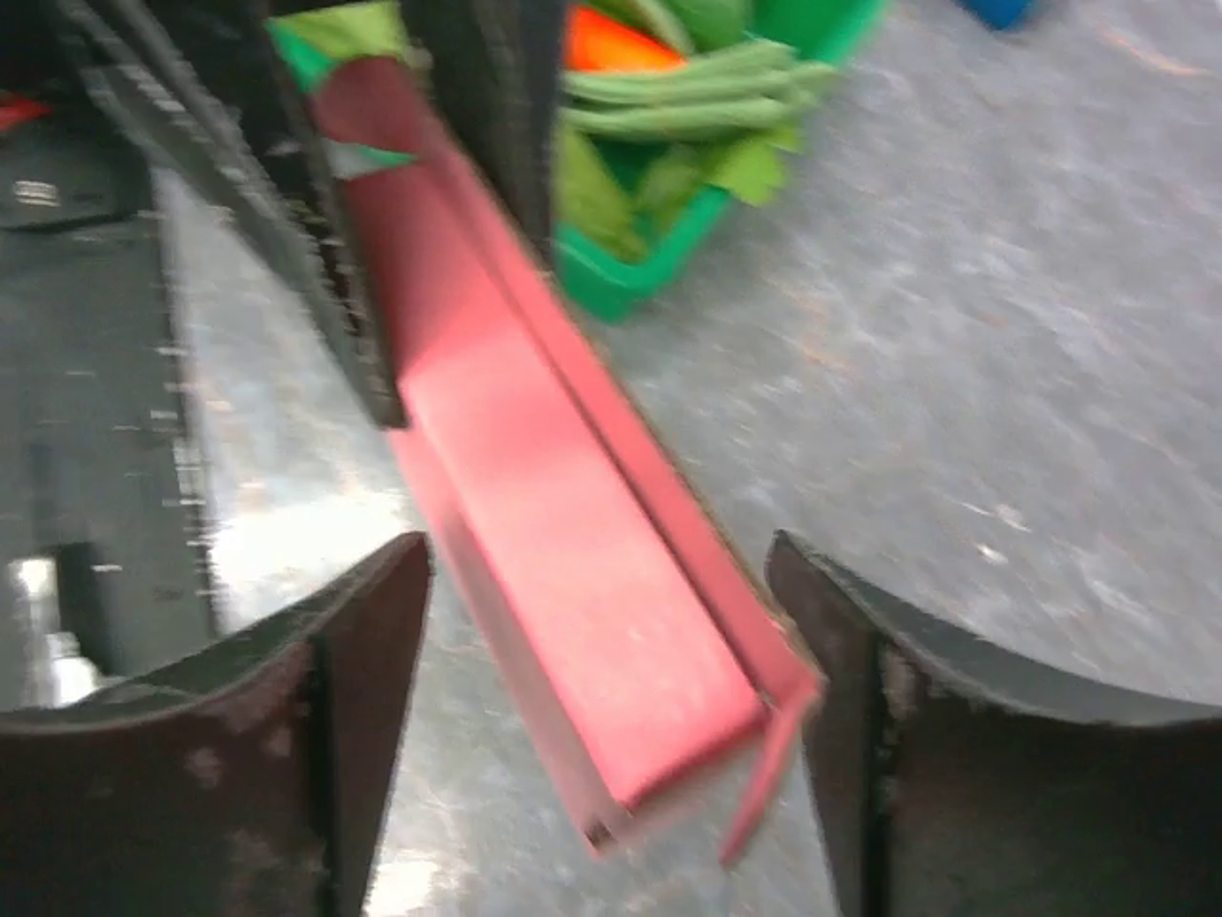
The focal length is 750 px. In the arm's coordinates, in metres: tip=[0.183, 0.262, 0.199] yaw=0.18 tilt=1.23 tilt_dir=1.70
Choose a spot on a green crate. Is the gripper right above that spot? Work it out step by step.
Green crate: at (825, 29)
Where the gripper would land: (596, 551)
Offset right in the image ≈ 0.150 m
Offset up in the image ≈ 0.328 m
Image right, in the arm's axes = (cos(yaw), sin(yaw)) = (cos(0.18), sin(0.18)) = (0.984, 0.179)
Image up, in the arm's axes = (-sin(yaw), cos(yaw)) = (-0.179, 0.984)
Move = offset right × image right + offset up × image up = 0.150 × (0.984, 0.179) + 0.328 × (-0.179, 0.984) = (0.089, 0.350) m
Goal = tip + move = (0.183, 0.262) + (0.089, 0.350) = (0.272, 0.612) m
Length of the move = √(0.089² + 0.350²) = 0.361 m
Lined up (within 0.02 m)? 0.361 ≥ 0.02, so no
